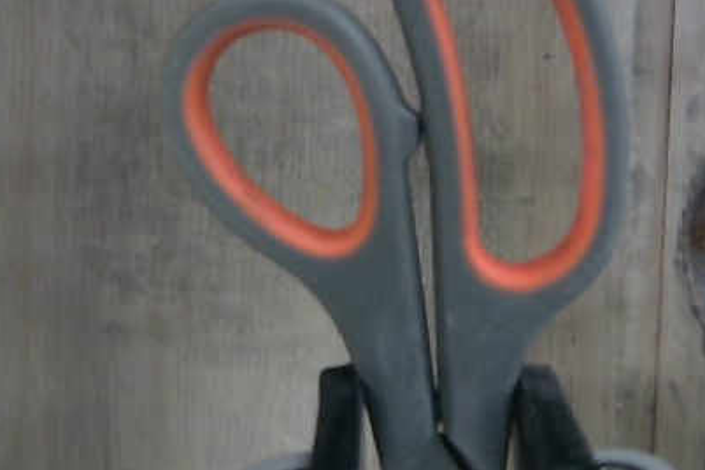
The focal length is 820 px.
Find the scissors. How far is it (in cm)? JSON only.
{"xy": [441, 442], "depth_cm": 14.6}
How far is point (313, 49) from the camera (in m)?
0.23
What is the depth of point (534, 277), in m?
0.14
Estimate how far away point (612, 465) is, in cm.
11.6
